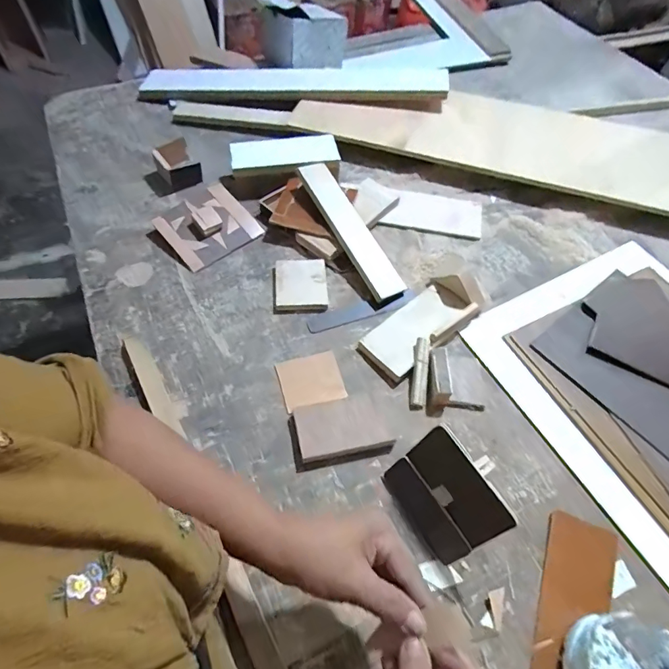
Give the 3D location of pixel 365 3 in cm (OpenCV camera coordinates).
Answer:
(15.4, -166.9, 219.2)

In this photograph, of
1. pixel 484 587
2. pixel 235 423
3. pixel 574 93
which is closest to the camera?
pixel 484 587

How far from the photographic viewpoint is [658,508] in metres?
0.482

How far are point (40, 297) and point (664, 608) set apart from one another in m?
1.803

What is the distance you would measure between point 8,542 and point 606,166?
0.841m

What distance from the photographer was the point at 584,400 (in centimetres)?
53.1

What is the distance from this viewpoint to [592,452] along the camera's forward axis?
20.06 inches

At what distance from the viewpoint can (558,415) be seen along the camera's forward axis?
1.726 ft

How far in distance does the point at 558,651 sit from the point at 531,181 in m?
0.620

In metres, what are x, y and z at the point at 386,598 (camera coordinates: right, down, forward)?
(0.035, 0.182, 0.314)

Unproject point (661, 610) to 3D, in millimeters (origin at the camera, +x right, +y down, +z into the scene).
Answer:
(304, 256, 434)

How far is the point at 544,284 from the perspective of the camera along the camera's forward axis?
629 mm

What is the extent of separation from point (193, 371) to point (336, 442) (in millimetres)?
194

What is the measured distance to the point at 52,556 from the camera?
200 mm

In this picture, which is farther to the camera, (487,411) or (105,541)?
(487,411)

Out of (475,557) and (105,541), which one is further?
(475,557)

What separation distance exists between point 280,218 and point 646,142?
0.619 m

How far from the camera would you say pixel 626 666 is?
0.402m

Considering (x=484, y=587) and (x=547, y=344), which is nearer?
(x=484, y=587)

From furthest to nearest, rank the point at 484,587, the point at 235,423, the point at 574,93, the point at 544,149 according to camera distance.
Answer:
1. the point at 574,93
2. the point at 544,149
3. the point at 235,423
4. the point at 484,587

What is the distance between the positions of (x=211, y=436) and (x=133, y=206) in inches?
15.89

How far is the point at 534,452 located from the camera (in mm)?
503

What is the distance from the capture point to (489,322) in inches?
23.17
